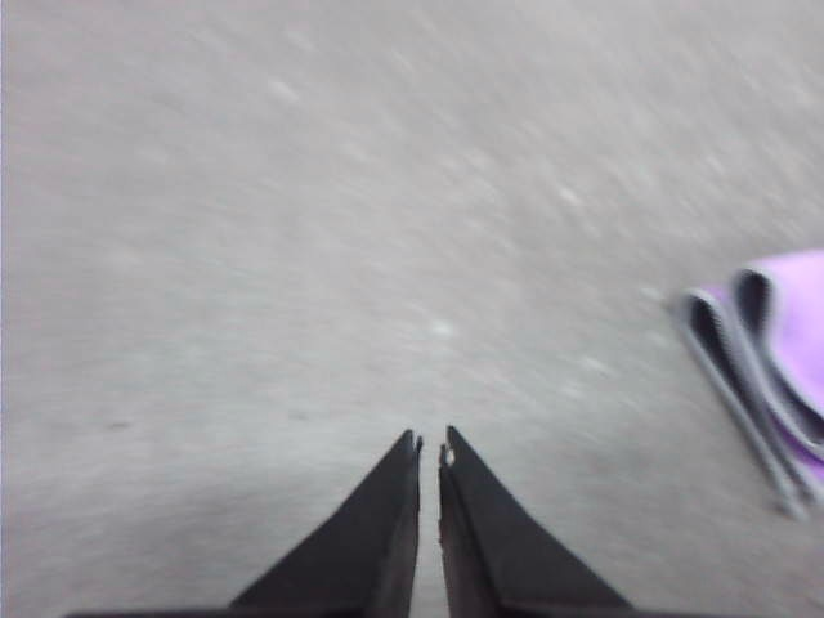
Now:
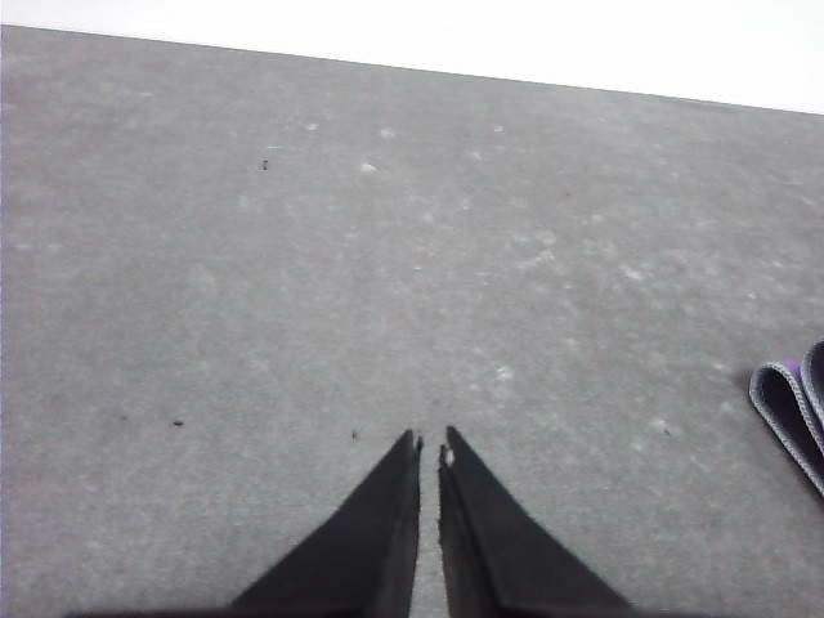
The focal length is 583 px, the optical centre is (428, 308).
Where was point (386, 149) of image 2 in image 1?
[303, 64]
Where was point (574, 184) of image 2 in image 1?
[510, 88]
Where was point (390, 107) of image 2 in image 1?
[303, 5]
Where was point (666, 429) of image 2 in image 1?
[600, 369]
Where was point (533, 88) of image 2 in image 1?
out of view
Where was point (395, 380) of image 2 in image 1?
[334, 351]
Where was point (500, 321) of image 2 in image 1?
[436, 268]
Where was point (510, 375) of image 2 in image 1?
[448, 329]
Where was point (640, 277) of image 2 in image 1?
[575, 197]
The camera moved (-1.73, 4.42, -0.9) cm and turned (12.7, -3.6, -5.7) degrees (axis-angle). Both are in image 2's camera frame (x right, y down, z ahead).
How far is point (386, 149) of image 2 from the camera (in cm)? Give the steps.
Same point in image 1: (303, 64)
Lens distortion: small
Without the rotation = (303, 64) rotated by (-12.7, 3.6, 5.7) degrees = (364, 198)
Disparity in y = 198 − 149 = 49 px
Pixels from centre = 198 − 308 = -110 px
Depth = (focal length × move down − pixels from centre × move ahead) ÷ disparity = (583 × 4.42 − (-110) × (-0.9)) ÷ 49 = (2576.86 − 99) ÷ 49 = 2477.86 ÷ 49 = 50.6 cm
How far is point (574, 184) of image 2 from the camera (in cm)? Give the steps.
Same point in image 1: (510, 88)
Lens distortion: small
Without the rotation = (510, 88) rotated by (-12.7, 3.6, 5.7) degrees = (557, 235)
Disparity in y = 235 − 184 = 51 px
Pixels from centre = 235 − 308 = -73 px
Depth = (focal length × move down − pixels from centre × move ahead) ÷ disparity = (583 × 4.42 − (-73) × (-0.9)) ÷ 51 = (2576.86 − 65.7) ÷ 51 = 2511.16 ÷ 51 = 49.2 cm
